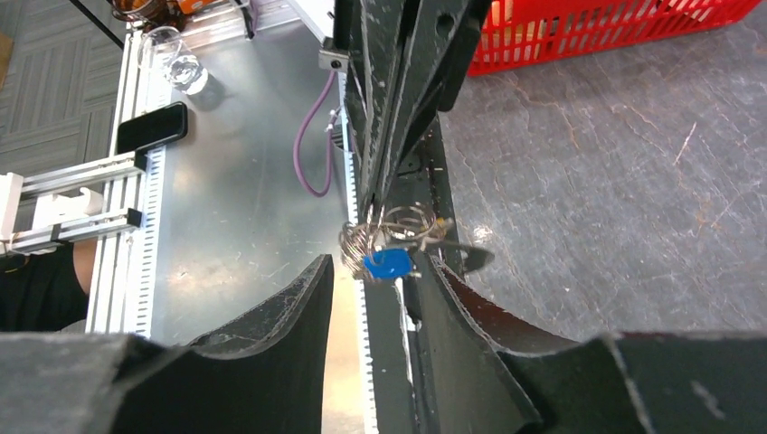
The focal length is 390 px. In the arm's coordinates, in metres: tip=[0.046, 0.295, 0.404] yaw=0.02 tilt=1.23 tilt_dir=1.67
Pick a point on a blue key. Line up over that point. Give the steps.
Blue key: at (390, 266)
Where the gripper would land: (394, 279)
Error right in the picture ≈ -0.002 m
Error up in the picture ≈ 0.006 m
Picture right, in the arm's axes = (cos(yaw), sin(yaw)) = (cos(0.02), sin(0.02)) = (1.000, 0.020)
Picture up, in the arm's axes = (-sin(yaw), cos(yaw)) = (-0.020, 1.000)
Move = error right × picture right + error up × picture up = -0.002 × (1.000, 0.020) + 0.006 × (-0.020, 1.000) = (-0.002, 0.006) m
New position = tip + move = (0.046, 0.295) + (-0.002, 0.006) = (0.044, 0.301) m
Distance to move = √((-0.002)² + 0.006²) = 0.006 m
Lined up already (within 0.02 m)? 0.006 < 0.02, so yes
